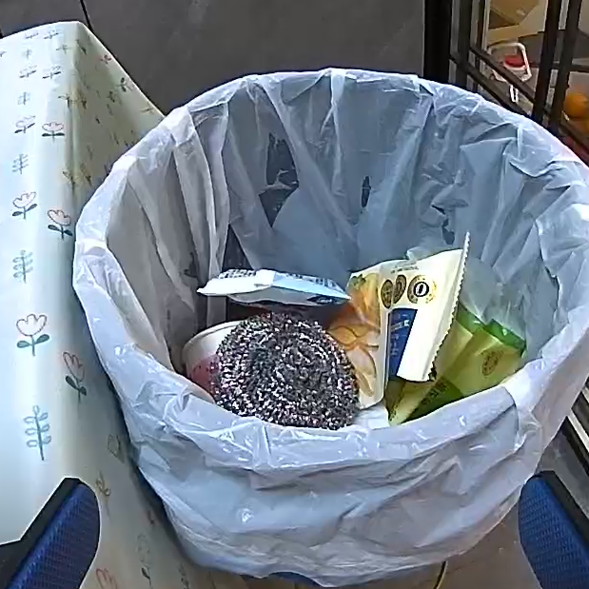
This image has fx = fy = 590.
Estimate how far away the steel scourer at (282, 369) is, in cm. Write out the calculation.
Actual size ≈ 8.0 cm
Edges: (217, 360), (355, 380)
Size in pixels = √((355 - 217)² + (380 - 360)²) = 139 px
Depth = focal length · actual size / size in pixels = 590 · 8.0 / 139 = 34.0 cm
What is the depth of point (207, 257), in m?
0.377
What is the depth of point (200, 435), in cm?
20.6
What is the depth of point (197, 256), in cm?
36.7
